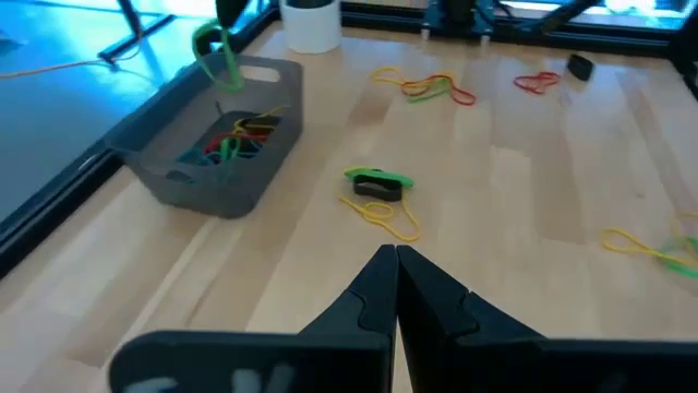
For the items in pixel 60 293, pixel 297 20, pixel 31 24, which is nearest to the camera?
pixel 60 293

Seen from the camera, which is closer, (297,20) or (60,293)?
(60,293)

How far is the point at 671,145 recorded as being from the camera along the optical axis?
44.0cm

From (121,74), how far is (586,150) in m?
2.781

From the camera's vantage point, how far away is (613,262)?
32.8cm

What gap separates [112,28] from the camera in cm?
285.1

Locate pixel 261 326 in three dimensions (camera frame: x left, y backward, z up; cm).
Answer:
(7.5, -29.1, -10.5)

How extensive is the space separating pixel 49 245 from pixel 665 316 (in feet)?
1.868

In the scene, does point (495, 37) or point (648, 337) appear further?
point (495, 37)

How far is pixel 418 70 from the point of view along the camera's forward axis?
57.4 centimetres

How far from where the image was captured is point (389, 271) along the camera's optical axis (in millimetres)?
85

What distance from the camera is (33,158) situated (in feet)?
5.846

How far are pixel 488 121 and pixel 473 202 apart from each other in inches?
6.14

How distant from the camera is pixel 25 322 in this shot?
0.295 m

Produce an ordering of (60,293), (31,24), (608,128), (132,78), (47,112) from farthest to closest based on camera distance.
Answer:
(31,24)
(132,78)
(47,112)
(608,128)
(60,293)

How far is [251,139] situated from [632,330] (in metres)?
0.415

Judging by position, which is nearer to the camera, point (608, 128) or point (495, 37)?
point (608, 128)

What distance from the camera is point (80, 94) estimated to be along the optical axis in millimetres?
2202

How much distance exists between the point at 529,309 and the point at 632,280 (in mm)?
105

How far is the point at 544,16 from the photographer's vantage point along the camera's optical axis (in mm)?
610

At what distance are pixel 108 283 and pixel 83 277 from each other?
0.027 m

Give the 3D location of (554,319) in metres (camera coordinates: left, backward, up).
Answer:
(-0.169, -0.292, -0.099)

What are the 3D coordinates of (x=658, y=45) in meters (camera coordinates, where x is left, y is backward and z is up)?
(-0.517, -0.591, 0.261)
